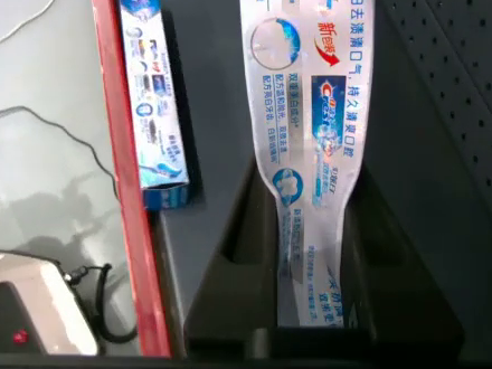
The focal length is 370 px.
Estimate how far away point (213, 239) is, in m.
0.275
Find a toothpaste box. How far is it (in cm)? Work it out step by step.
Location: (157, 130)
Edges: (130, 92), (172, 86)
Size in pixels = √((172 - 130)² + (92 - 86)²) = 42 px
Actual size ≈ 3.0 cm
Distance from the camera = focal length · actual size / size in pixels = 370 · 3.0 / 42 = 26.4 cm
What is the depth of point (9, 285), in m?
0.801
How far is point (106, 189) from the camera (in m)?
1.071
